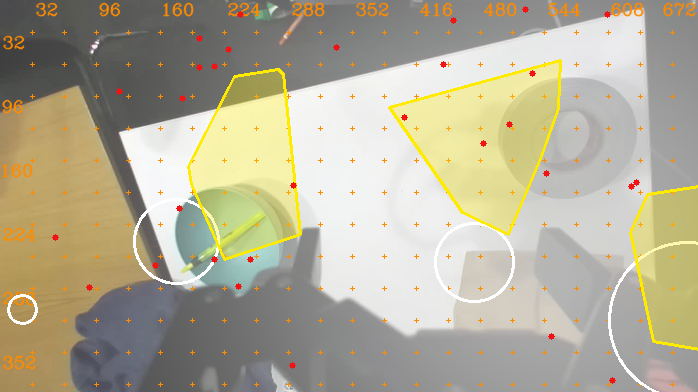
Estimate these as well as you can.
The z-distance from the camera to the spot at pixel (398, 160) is 22.7 in.
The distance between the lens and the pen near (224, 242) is 25.0 in.
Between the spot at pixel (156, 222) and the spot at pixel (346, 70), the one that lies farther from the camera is the spot at pixel (346, 70).
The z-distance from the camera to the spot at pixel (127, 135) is 24.9 in.
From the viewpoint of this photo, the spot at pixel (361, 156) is 23.0 in away.
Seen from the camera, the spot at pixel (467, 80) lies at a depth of 20.9 in.
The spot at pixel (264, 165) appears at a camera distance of 24.1 in.
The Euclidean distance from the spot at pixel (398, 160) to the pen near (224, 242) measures 11.9 in.
